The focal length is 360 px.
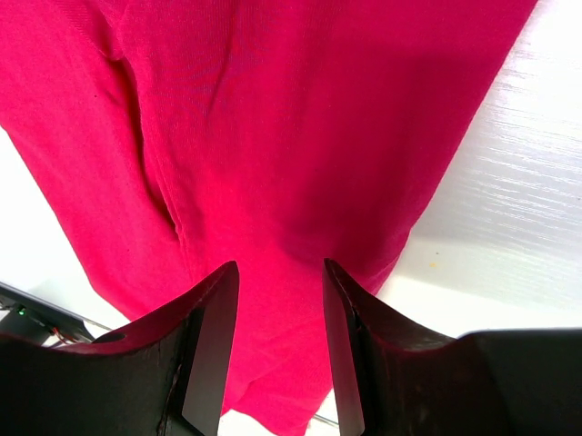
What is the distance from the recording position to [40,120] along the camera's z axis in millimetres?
175

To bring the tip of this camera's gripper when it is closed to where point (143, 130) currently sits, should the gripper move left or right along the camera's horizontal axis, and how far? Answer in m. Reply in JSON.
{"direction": "left", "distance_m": 0.055}

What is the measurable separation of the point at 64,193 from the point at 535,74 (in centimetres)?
23.8

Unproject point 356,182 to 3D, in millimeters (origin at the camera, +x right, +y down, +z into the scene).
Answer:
(23, -14, 129)

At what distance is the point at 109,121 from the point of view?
5.77 inches

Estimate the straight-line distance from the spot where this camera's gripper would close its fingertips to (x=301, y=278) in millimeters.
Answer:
39

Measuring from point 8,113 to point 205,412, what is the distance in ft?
0.59

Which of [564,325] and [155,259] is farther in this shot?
[155,259]

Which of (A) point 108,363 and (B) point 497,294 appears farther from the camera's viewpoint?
(B) point 497,294

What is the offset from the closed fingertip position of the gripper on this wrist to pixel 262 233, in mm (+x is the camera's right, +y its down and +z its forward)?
(-9, -13, 22)

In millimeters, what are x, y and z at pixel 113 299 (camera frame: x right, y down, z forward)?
(-144, 63, 286)

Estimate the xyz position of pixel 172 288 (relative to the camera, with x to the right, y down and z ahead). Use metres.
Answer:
(-0.085, 0.048, 0.253)

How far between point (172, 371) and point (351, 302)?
4.9 centimetres

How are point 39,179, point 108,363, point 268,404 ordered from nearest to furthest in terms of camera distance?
point 108,363 < point 39,179 < point 268,404

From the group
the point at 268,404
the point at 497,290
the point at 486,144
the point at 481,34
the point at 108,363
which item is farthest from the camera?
the point at 268,404

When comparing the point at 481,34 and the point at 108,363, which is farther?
the point at 481,34

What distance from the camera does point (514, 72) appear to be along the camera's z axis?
0.09 m

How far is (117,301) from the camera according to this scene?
0.29m

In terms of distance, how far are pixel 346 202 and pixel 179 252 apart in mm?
115

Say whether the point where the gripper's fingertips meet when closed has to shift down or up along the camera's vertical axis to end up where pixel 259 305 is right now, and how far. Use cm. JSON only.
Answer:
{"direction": "down", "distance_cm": 3.3}

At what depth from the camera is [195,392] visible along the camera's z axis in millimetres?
79

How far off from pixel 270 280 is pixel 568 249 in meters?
0.13

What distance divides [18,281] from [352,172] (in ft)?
1.64

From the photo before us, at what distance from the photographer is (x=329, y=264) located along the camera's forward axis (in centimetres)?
13.5

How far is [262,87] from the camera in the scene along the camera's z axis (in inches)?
4.55

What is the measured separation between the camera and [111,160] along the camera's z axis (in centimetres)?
17.2

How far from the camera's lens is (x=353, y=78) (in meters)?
0.10
